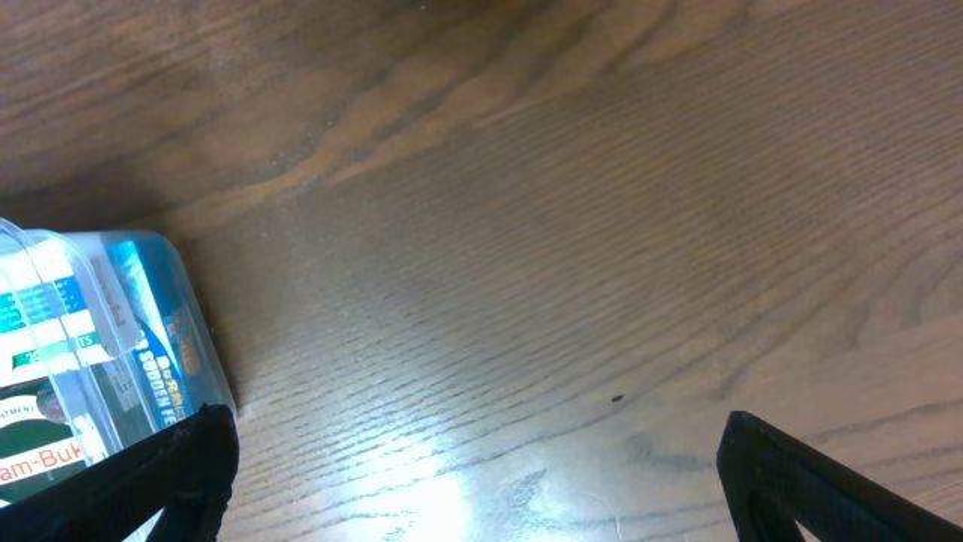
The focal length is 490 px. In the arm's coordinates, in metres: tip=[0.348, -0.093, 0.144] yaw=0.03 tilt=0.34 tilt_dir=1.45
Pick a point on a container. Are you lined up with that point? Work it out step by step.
Container: pixel (112, 371)
Where the gripper would land: (462, 307)
Offset right in the image: about -0.142 m
Offset up in the image: about -0.017 m
Image right, in the arm's axes = (cos(yaw), sin(yaw)) = (cos(0.03), sin(0.03)) = (1.000, 0.030)
Image up, in the arm's axes = (-sin(yaw), cos(yaw)) = (-0.030, 1.000)
Move = offset right * image right + offset up * image up = -0.142 * (1.000, 0.030) + (-0.017) * (-0.030, 1.000) = (-0.141, -0.021) m
Goal = tip + move = (0.348, -0.093) + (-0.141, -0.021) = (0.207, -0.114) m
Distance to move = sqrt((-0.141)^2 + (-0.021)^2) = 0.143 m
Lined up (within 0.02 m)? 0.143 >= 0.02, so no
